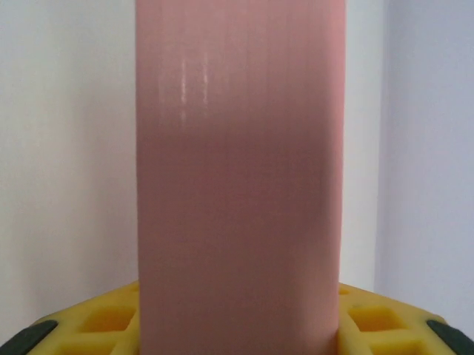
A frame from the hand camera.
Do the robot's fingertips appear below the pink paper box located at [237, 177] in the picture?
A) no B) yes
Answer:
B
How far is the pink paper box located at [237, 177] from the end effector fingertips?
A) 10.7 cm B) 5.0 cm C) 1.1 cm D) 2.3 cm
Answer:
B
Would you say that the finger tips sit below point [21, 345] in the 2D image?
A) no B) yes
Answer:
A
